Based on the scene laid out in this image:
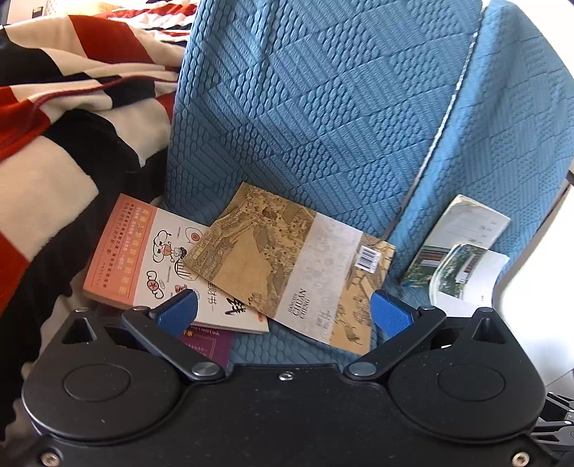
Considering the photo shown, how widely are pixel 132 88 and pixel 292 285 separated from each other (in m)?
0.356

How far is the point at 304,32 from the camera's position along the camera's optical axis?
0.260 meters

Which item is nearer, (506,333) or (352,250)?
(506,333)

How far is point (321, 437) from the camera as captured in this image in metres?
0.039

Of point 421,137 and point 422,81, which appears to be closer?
point 422,81

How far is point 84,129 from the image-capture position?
0.233 meters

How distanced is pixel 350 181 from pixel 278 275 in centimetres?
16.2

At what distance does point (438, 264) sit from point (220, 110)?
0.431 meters

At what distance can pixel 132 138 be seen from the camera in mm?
293

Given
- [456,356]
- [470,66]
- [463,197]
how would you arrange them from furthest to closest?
[463,197] > [470,66] > [456,356]

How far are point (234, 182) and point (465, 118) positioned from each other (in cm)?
33.4

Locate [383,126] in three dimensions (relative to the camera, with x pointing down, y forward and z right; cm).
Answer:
(-13.0, 31.5, 12.5)

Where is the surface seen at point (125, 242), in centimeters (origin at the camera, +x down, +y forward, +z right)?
(1.7, 26.9, -18.3)

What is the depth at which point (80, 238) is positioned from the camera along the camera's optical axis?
22.0cm

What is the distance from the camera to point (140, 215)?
0.998ft

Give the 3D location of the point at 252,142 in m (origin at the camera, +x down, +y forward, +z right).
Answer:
(-0.113, 0.348, -0.045)

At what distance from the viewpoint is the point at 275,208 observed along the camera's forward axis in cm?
39.9

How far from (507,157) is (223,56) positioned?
434 millimetres

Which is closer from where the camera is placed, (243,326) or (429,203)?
(243,326)

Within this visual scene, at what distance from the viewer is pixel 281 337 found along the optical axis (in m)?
0.303

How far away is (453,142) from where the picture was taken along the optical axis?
29.2 centimetres

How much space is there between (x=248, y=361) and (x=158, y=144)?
30.8 centimetres

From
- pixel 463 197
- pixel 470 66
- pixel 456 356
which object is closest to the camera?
pixel 456 356
